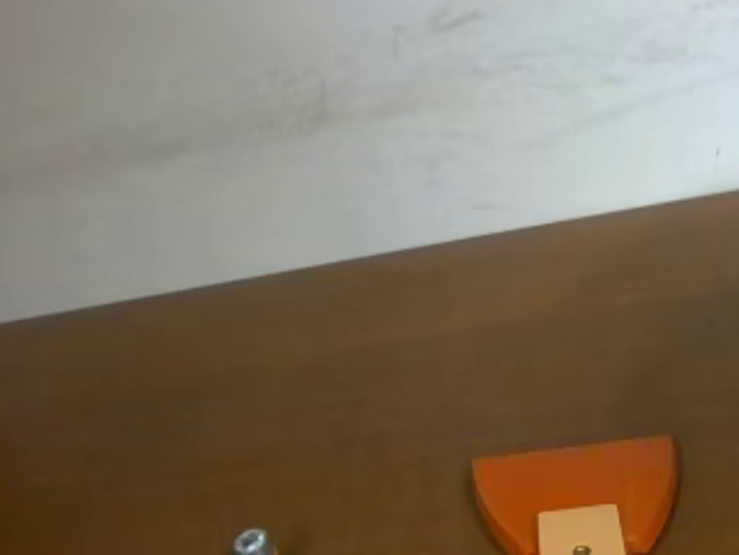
Prompt: closest to cam between the spot at pixel (422, 3) and the spot at pixel (397, 489)? Answer in JSON.
Response: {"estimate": "spot at pixel (397, 489)"}

Prompt: Where along the depth axis is the spot at pixel (726, 213), counting from the camera? I need it in centimetres. Answer in JSON.
Response: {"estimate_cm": 54.8}

Prompt: Check: the spot at pixel (493, 171) nearer than 100cm to camera? Answer in JSON.
Response: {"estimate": true}

Prompt: Tell me the distance between the spot at pixel (493, 171) and the spot at pixel (141, 415). I need it in centimetres. Answer in JSON.
Response: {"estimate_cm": 32.1}

Prompt: Which lies at the greater depth: the spot at pixel (141, 415) or the spot at pixel (5, 8)? Answer in JSON.
Response: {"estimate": "spot at pixel (5, 8)"}

